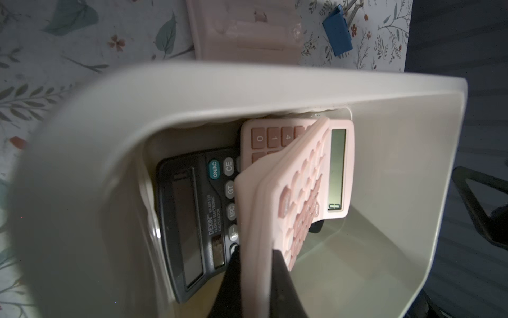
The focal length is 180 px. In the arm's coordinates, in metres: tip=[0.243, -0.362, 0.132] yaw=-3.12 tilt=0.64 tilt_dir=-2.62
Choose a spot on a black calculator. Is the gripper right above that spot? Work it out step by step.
Black calculator: at (196, 208)
Going straight down, the gripper lands at: (205, 205)
Error right in the picture ≈ -0.008 m
Error up in the picture ≈ -0.001 m
Picture right, in the arm's axes = (cos(yaw), sin(yaw)) = (cos(-3.12), sin(-3.12)) = (-1.000, -0.022)
Picture up, in the arm's axes = (-sin(yaw), cos(yaw)) = (0.022, -1.000)
Move = error right × picture right + error up × picture up = -0.008 × (-1.000, -0.022) + (-0.001) × (0.022, -1.000) = (0.008, 0.001) m
Target = tip + move = (0.243, -0.362) + (0.008, 0.001) = (0.251, -0.361) m
Length of the move = √(0.008² + 0.001²) = 0.008 m
Lined up (within 0.02 m)? 0.008 < 0.02, so yes
